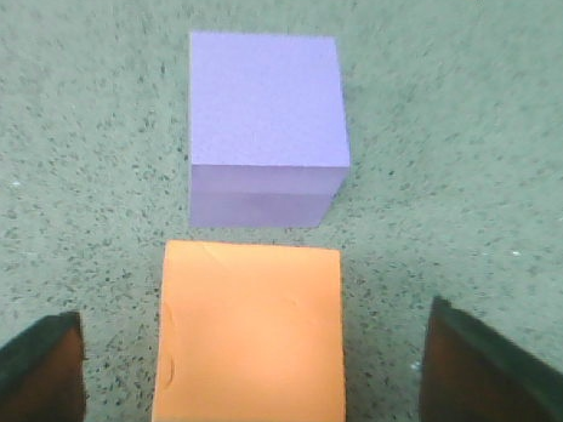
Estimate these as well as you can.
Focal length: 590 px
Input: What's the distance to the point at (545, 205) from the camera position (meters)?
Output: Approximately 0.305 meters
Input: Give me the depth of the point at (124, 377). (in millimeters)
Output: Approximately 241 millimeters
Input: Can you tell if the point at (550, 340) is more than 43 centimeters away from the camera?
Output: No
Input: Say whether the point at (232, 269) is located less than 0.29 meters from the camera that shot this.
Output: Yes
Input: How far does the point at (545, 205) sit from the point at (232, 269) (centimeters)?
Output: Approximately 18.0 centimeters
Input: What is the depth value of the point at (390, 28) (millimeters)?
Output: Approximately 339 millimeters
